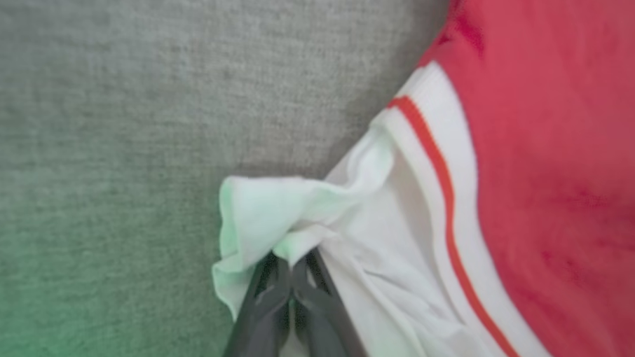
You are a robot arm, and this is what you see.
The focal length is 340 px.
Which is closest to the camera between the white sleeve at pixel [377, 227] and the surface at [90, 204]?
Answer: surface at [90, 204]
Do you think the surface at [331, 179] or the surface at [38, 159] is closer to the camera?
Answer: surface at [38, 159]
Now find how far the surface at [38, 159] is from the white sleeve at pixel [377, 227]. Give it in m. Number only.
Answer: 0.081
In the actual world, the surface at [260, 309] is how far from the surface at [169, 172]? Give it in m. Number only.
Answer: 0.035
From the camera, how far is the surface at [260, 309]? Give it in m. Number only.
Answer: 0.070
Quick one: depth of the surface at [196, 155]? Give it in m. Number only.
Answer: 0.074
